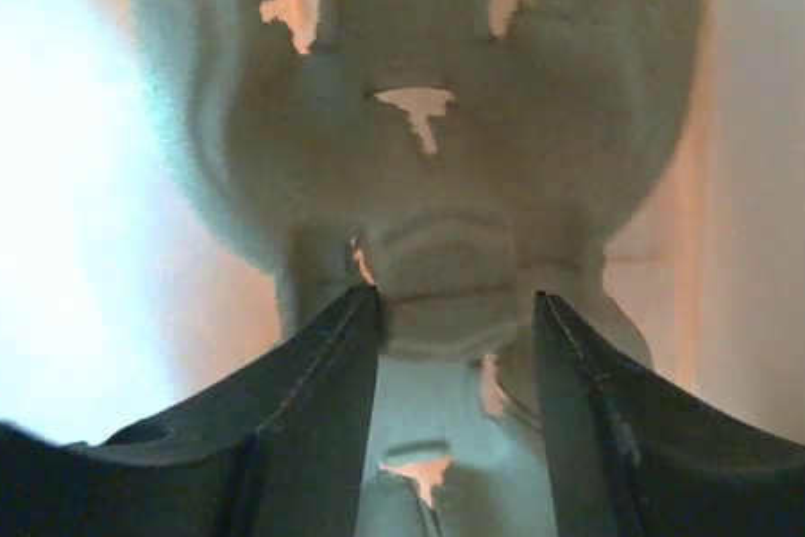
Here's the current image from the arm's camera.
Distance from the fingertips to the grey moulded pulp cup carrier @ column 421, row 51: 5.6 centimeters.
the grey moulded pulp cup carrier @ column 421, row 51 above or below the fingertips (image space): Above.
